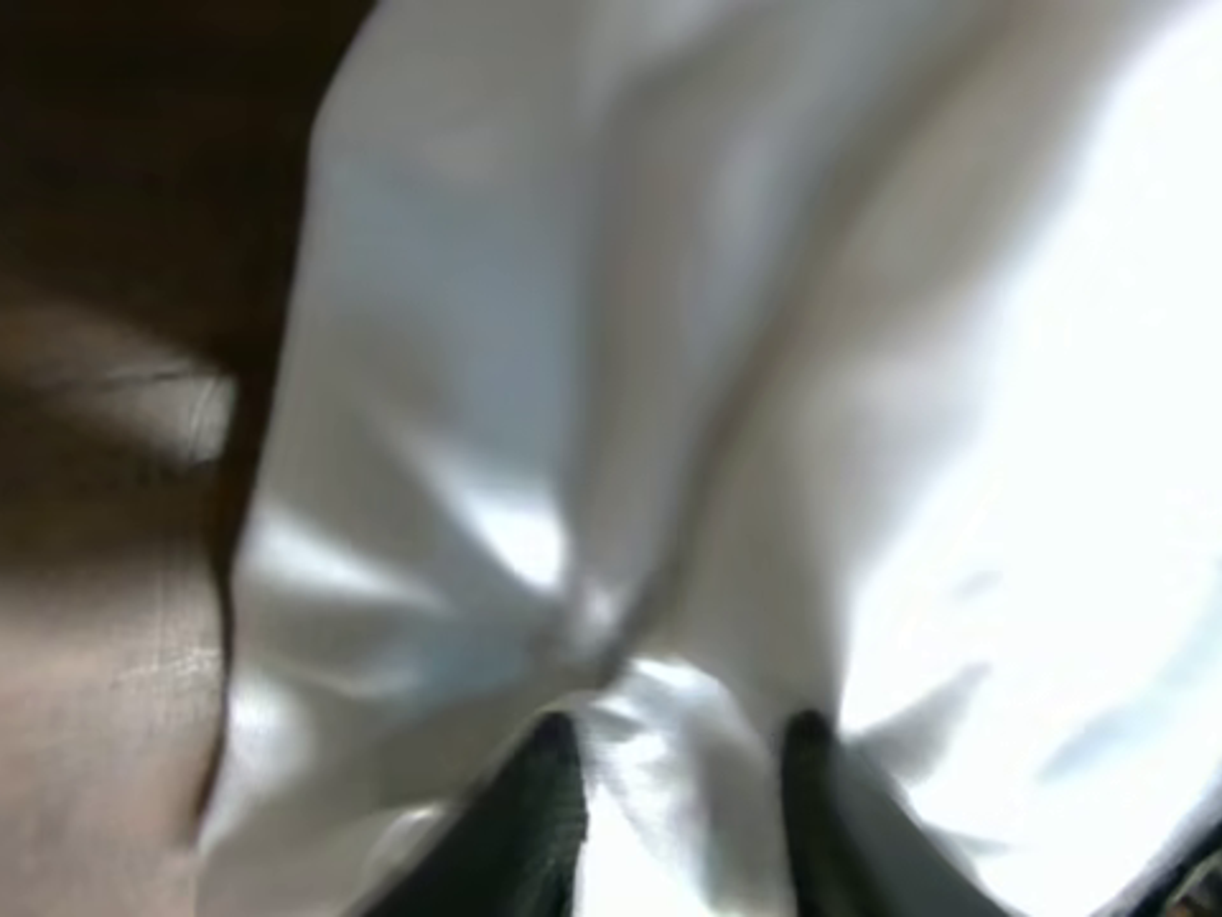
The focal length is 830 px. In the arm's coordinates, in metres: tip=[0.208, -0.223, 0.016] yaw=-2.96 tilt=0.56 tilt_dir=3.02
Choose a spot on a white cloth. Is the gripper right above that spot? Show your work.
White cloth: pixel (678, 755)
Where the gripper would land: (624, 674)
Gap right in the image: about 0.005 m
Gap up in the image: about -0.013 m
Image right, in the arm's axes = (cos(yaw), sin(yaw)) = (cos(-2.96), sin(-2.96)) = (-0.984, -0.181)
Image up, in the arm's axes = (-sin(yaw), cos(yaw)) = (0.181, -0.984)
Move = gap right * image right + gap up * image up = 0.005 * (-0.984, -0.181) + (-0.013) * (0.181, -0.984) = (-0.007, 0.012) m
New position = tip + move = (0.208, -0.223) + (-0.007, 0.012) = (0.201, -0.211) m
Distance to move = sqrt((-0.007)^2 + 0.012^2) = 0.014 m
Lined up (within 0.02 m)? 0.014 < 0.02, so yes
